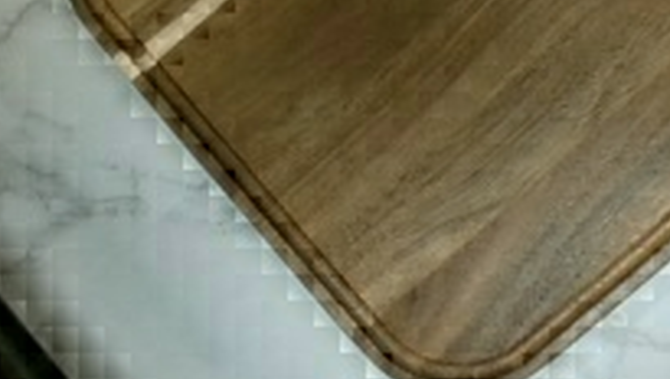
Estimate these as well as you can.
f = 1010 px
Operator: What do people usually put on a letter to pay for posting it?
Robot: A postage stamp
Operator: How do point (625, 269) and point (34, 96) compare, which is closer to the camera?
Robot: point (625, 269)
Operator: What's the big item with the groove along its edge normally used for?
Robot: Cutting food on
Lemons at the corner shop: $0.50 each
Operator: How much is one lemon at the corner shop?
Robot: $0.50
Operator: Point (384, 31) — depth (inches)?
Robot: 17.9 in
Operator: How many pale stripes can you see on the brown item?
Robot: One
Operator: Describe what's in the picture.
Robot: A brown wooden board with a groove near its edge and a pale stripe lies on a white marble-look surface, with something dark in the bottom left corner.
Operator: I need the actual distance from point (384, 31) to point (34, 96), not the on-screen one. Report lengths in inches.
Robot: 6.8 in
